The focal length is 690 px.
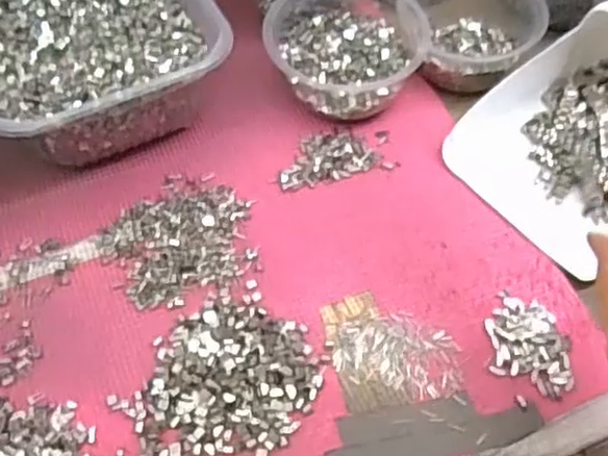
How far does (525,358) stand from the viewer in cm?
40.9

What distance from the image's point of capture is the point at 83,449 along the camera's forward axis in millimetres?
387

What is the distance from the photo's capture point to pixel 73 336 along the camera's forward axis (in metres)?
0.43

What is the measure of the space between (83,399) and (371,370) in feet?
0.55

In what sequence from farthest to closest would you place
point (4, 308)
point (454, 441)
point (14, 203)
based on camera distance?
point (14, 203) > point (4, 308) > point (454, 441)

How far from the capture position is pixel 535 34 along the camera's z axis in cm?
53.0

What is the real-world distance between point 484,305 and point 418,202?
88 mm

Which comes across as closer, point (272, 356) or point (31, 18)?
point (272, 356)

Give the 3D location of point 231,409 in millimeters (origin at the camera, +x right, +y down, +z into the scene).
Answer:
(-41, 102, 395)

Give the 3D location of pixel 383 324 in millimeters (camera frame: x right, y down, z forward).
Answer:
(49, 60, 428)

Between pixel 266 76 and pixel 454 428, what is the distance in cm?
30.0

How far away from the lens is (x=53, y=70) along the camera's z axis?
0.49 m

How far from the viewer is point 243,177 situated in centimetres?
49.5

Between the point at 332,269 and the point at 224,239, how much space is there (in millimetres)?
75

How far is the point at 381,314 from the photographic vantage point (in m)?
0.43

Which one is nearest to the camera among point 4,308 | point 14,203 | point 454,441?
point 454,441

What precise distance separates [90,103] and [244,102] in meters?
0.13

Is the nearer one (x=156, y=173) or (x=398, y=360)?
(x=398, y=360)

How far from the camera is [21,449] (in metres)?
0.38

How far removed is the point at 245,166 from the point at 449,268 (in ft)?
0.53

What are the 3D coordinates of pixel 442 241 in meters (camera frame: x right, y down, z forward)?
(0.094, 0.009, 0.463)

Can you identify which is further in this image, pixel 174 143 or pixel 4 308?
pixel 174 143

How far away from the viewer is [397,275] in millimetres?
450
